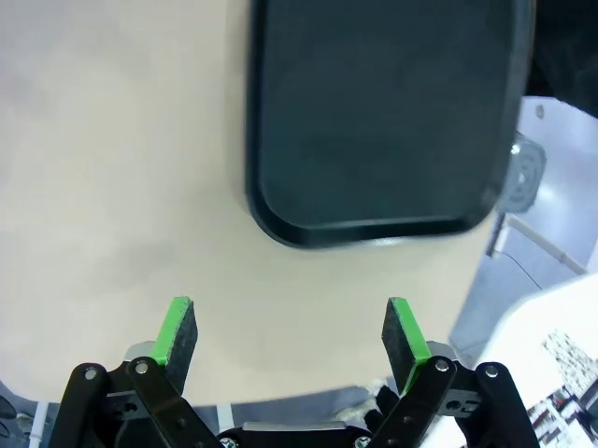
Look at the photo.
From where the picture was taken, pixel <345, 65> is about 22.8 centimetres away.
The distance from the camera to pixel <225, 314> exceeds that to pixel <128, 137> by 9.3 centimetres.
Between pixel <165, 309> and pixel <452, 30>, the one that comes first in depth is pixel <452, 30>.
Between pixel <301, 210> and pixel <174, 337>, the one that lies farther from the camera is pixel <301, 210>.
